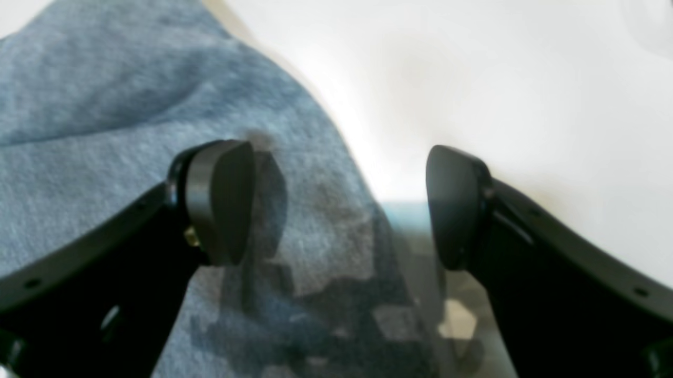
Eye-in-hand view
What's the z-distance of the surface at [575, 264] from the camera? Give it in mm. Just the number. 51
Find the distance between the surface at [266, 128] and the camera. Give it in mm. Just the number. 124
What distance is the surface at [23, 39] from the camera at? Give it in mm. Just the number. 133
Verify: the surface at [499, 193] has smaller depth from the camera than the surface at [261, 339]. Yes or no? Yes
